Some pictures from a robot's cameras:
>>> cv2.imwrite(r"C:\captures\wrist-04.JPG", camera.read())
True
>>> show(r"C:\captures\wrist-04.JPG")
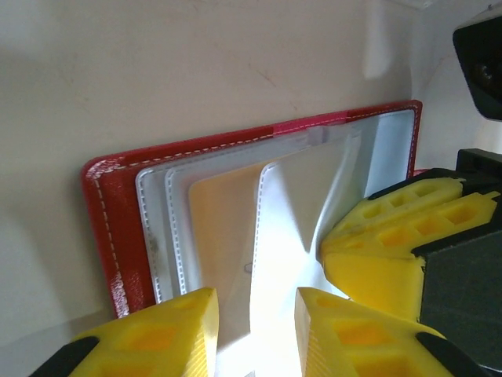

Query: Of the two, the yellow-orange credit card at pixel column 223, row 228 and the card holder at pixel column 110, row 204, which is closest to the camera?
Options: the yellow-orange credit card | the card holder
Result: the card holder
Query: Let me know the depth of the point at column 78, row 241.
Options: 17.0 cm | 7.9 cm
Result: 7.9 cm
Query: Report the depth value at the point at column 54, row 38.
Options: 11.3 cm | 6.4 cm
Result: 6.4 cm
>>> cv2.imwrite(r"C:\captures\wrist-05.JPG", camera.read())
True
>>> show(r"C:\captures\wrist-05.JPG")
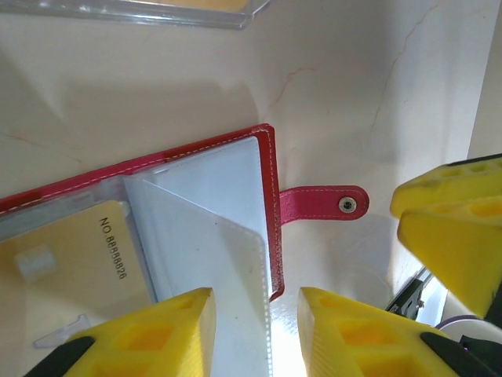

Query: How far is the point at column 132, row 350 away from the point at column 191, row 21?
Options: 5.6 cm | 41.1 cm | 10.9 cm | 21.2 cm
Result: 10.9 cm
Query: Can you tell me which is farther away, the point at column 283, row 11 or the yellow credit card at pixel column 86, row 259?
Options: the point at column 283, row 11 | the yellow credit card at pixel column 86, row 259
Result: the point at column 283, row 11
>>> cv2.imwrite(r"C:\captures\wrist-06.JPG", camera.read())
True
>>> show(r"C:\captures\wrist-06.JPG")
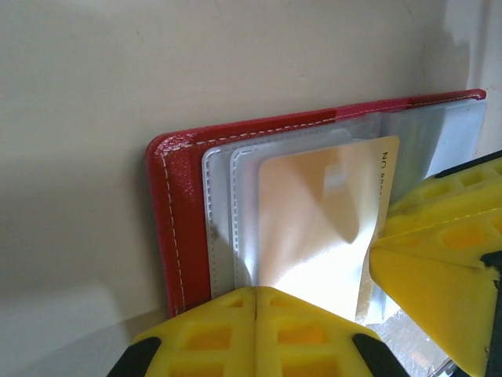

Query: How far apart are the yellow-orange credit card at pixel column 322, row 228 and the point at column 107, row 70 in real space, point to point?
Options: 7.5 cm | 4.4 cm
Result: 7.5 cm
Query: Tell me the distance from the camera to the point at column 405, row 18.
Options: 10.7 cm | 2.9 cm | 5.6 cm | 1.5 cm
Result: 10.7 cm
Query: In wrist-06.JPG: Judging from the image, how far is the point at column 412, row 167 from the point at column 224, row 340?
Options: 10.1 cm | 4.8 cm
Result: 10.1 cm
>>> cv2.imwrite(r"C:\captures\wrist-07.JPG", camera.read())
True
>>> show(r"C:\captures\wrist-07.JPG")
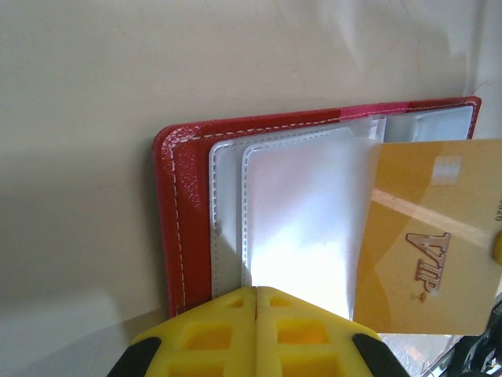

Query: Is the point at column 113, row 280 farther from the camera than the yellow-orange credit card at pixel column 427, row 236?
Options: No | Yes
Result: No
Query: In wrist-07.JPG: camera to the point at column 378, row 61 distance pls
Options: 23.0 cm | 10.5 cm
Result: 10.5 cm
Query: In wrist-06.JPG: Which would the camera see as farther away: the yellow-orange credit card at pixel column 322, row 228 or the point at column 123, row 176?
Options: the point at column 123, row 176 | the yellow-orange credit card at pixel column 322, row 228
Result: the yellow-orange credit card at pixel column 322, row 228
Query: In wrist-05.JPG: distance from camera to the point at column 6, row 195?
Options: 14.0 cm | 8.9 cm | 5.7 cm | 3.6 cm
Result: 8.9 cm
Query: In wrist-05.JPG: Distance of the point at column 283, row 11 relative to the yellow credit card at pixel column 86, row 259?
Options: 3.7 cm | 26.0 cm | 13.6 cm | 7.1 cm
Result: 13.6 cm
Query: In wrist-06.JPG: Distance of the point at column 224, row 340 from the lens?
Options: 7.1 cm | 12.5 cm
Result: 7.1 cm
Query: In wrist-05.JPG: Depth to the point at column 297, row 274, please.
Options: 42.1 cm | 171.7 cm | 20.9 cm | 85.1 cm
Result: 20.9 cm
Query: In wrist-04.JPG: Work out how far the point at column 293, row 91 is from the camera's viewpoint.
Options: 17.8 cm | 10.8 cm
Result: 10.8 cm
